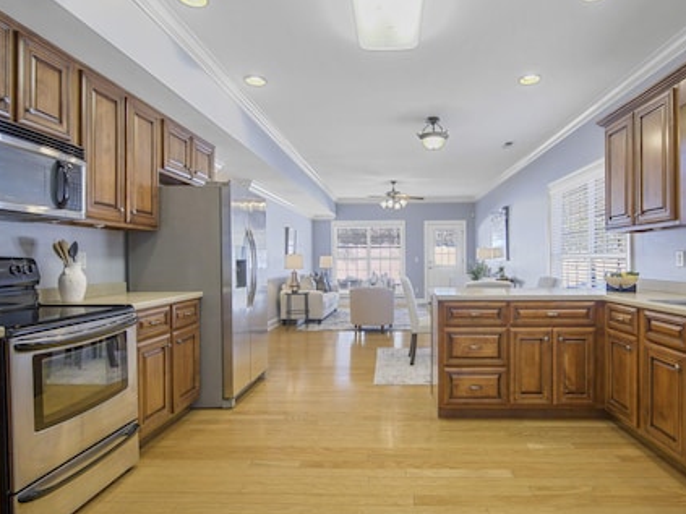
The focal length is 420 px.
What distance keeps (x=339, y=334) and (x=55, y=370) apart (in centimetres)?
467

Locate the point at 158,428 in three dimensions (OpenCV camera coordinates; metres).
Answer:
(-1.20, 1.14, 2.93)

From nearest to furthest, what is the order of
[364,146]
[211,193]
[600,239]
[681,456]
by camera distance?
[681,456], [211,193], [600,239], [364,146]

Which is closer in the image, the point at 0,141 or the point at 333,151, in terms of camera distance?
the point at 0,141

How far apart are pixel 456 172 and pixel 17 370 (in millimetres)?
6674

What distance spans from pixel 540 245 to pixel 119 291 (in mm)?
5005

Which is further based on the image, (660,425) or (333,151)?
(333,151)

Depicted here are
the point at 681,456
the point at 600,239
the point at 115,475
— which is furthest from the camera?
the point at 600,239

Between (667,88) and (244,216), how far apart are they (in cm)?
322

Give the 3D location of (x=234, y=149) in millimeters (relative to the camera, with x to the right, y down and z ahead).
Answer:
(-1076, -1099, 4399)

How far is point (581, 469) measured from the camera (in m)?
2.19

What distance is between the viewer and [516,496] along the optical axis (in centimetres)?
199

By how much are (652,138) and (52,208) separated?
3658 millimetres

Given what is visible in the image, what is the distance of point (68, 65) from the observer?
8.27 feet

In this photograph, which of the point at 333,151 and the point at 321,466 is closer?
the point at 321,466

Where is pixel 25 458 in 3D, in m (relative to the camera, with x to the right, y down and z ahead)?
(-1.23, 0.79, 1.80)

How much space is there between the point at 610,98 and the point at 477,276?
13.0 feet

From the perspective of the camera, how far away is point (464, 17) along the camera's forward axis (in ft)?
8.30

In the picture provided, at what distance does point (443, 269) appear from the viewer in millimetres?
10329

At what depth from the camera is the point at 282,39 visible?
2.91 meters

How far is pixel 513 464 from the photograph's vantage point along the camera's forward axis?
2.29 metres

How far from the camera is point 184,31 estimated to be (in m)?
2.85

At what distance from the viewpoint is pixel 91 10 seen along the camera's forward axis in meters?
2.16
